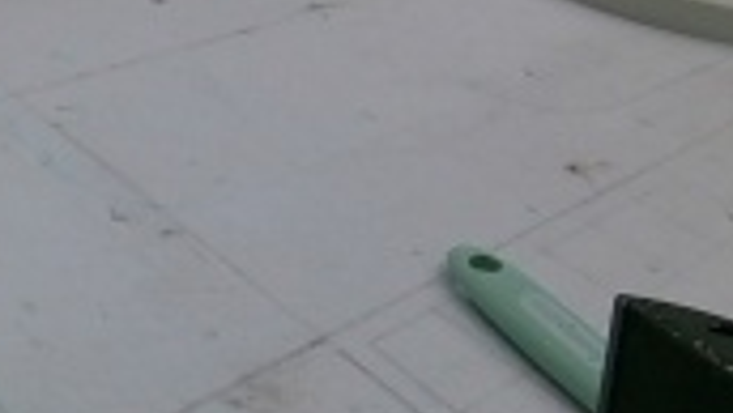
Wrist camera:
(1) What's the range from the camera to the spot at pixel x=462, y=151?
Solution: about 26.6 cm
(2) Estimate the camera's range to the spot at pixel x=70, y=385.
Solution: about 16.5 cm
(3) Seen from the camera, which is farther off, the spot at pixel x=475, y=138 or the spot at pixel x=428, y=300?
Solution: the spot at pixel x=475, y=138
